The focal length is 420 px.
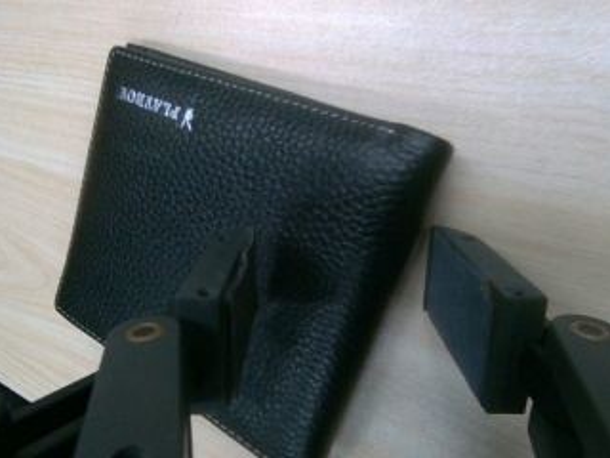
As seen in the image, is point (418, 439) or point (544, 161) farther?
point (418, 439)

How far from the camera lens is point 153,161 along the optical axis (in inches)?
5.45

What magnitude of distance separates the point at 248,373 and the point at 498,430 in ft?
0.239

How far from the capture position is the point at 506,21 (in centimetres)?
10.1

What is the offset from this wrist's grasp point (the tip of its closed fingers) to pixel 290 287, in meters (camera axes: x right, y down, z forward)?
(-0.013, 0.010, 0.008)

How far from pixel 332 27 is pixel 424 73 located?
3.0 centimetres

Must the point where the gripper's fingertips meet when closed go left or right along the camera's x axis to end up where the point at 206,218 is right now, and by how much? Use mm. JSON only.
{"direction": "left", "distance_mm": 38}

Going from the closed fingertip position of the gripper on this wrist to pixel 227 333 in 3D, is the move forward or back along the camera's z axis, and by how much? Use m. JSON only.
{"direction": "back", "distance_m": 0.039}

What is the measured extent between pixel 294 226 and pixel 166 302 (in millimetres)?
49

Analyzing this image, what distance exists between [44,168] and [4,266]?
0.056 meters

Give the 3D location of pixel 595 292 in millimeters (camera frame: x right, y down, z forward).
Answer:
(70, 15, 99)

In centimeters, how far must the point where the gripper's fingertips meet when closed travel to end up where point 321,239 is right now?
0.7

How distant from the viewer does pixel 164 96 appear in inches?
5.26

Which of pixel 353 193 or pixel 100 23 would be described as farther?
pixel 100 23

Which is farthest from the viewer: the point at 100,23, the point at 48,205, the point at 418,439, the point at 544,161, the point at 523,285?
the point at 48,205

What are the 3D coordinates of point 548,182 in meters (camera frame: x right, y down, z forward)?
(0.058, -0.011, 0.099)

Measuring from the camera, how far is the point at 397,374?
0.122 meters

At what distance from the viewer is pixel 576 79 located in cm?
9.6

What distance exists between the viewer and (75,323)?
6.40 inches

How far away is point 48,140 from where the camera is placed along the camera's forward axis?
16.9 cm

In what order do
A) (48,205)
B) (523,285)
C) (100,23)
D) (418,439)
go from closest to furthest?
(523,285) → (418,439) → (100,23) → (48,205)

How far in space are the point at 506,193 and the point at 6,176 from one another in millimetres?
198

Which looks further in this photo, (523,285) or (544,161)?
(544,161)

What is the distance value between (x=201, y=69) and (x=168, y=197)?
0.138ft

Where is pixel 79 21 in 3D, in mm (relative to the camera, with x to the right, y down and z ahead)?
(-84, -77, 152)

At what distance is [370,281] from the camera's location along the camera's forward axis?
113mm

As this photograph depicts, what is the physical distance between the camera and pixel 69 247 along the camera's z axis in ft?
0.527
